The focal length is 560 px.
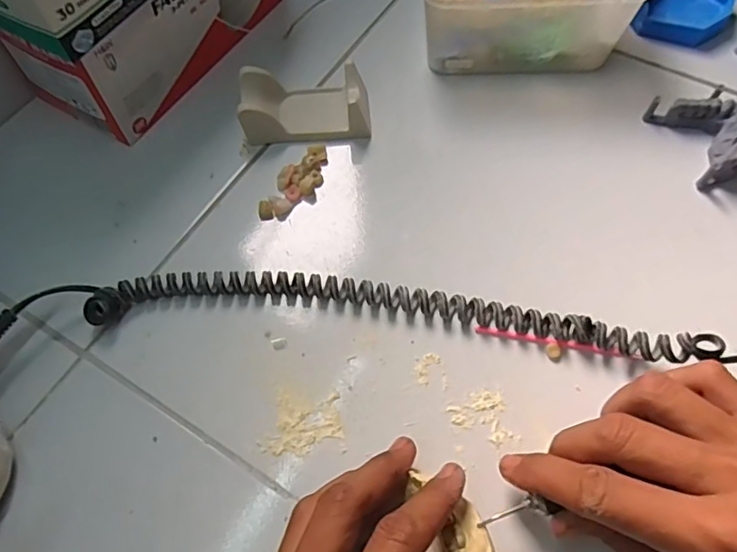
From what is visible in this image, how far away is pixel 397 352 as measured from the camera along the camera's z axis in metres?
0.334

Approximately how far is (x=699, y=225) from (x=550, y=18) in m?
0.171

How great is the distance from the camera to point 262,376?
1.077 feet

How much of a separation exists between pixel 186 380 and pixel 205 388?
1.3 cm

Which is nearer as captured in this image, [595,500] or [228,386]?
[595,500]

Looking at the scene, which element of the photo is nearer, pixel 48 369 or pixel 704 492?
pixel 704 492

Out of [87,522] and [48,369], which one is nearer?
[48,369]

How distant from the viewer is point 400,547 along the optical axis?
0.228 m

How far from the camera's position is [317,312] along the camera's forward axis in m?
0.346

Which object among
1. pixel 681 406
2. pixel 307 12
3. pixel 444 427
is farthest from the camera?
pixel 307 12

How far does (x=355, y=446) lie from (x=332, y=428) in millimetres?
16

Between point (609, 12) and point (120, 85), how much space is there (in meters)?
0.335

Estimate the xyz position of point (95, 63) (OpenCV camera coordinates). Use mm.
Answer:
(-172, -134, 347)

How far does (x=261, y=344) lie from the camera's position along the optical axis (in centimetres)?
33.6

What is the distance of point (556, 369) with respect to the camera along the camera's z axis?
1.077 ft

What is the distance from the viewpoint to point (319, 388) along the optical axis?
1.063 ft

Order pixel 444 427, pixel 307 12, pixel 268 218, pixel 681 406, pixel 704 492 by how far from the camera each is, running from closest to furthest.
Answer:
pixel 704 492, pixel 681 406, pixel 444 427, pixel 268 218, pixel 307 12

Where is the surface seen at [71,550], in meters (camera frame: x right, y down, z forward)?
(-0.327, 0.302, 0.604)

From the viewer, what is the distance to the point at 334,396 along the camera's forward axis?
32.2 cm

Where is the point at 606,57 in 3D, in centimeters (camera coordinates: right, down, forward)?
(17.5, -16.1, 42.1)

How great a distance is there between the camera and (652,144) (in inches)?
15.76

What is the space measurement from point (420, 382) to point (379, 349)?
3.1 centimetres

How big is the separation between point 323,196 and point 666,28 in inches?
11.63
